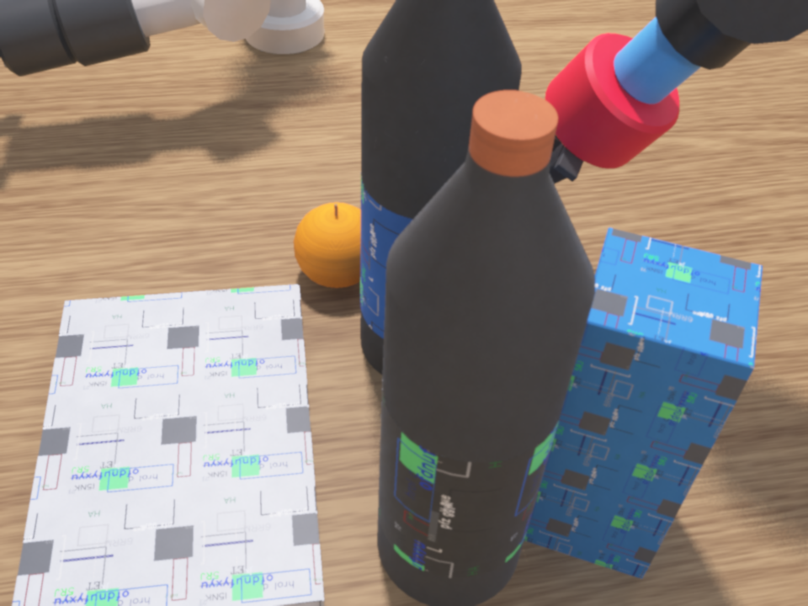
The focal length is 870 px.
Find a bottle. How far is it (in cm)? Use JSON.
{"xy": [477, 358], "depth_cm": 33.8}
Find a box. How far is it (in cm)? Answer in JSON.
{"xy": [645, 397], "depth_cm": 40.9}
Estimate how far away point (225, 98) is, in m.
0.847
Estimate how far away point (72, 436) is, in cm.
54.8
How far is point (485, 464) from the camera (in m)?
0.392
